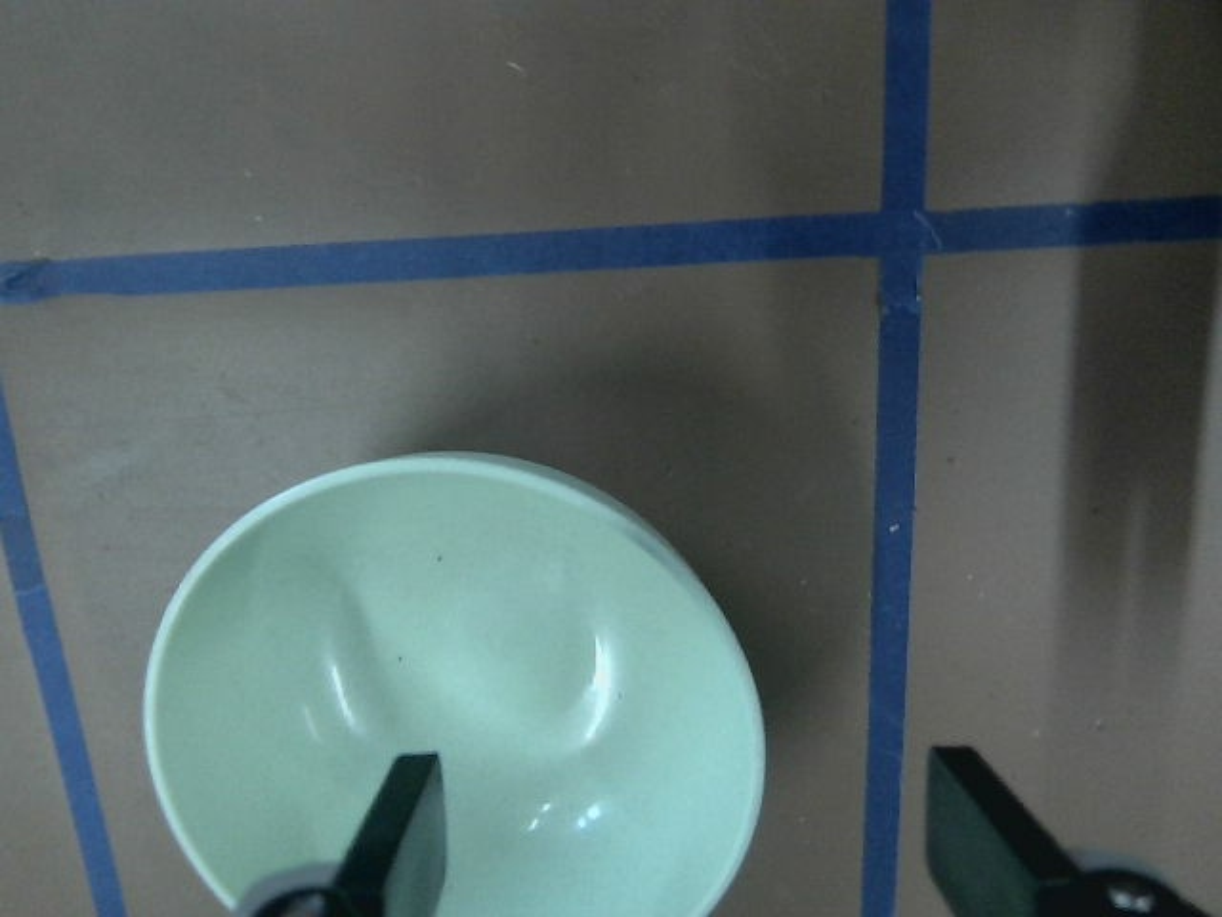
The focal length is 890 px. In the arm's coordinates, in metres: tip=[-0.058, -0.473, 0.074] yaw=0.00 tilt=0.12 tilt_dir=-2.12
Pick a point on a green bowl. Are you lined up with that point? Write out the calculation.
Green bowl: pixel (472, 610)
Spot straight below the gripper: (678, 648)
Offset right in the image ~ -0.055 m
Offset up in the image ~ 0.001 m
Image right, in the arm's axes = (cos(yaw), sin(yaw)) = (cos(0.00), sin(0.00)) = (1.000, 0.000)
Image up, in the arm's axes = (-sin(yaw), cos(yaw)) = (0.000, 1.000)
Move = offset right * image right + offset up * image up = -0.055 * (1.000, 0.000) + 0.001 * (0.000, 1.000) = (-0.055, 0.001) m
Target = tip + move = (-0.058, -0.473) + (-0.055, 0.001) = (-0.113, -0.472) m
Distance to move = sqrt((-0.055)**2 + 0.001**2) = 0.055 m
Lined up (within 0.02 m)? 0.055 >= 0.02, so no
